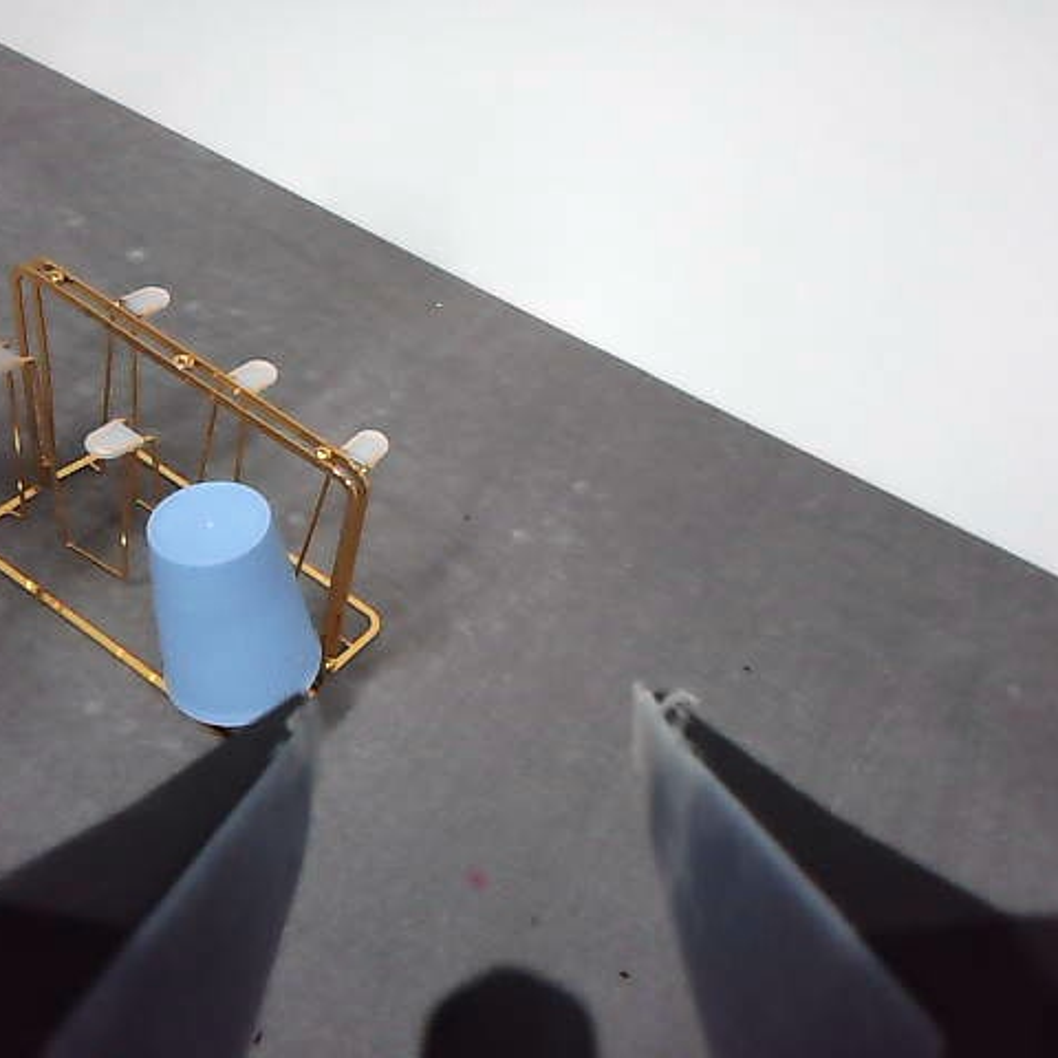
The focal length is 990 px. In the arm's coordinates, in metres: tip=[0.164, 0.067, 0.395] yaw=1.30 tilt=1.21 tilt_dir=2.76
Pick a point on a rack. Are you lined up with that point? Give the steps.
Rack: pixel (195, 366)
Spot straight below the gripper: below the image
Error right in the image ≈ -0.095 m
Error up in the image ≈ 0.346 m
Image right, in the arm's axes = (cos(yaw), sin(yaw)) = (cos(1.30), sin(1.30)) = (0.267, 0.964)
Image up, in the arm's axes = (-sin(yaw), cos(yaw)) = (-0.964, 0.267)
Move = error right × image right + error up × image up = -0.095 × (0.267, 0.964) + 0.346 × (-0.964, 0.267) = (-0.359, 0.001) m
New position = tip + move = (0.164, 0.067) + (-0.359, 0.001) = (-0.195, 0.068) m
Length of the move = √((-0.359)² + 0.001²) = 0.359 m
Lined up (within 0.02 m)? 0.359 ≥ 0.02, so no
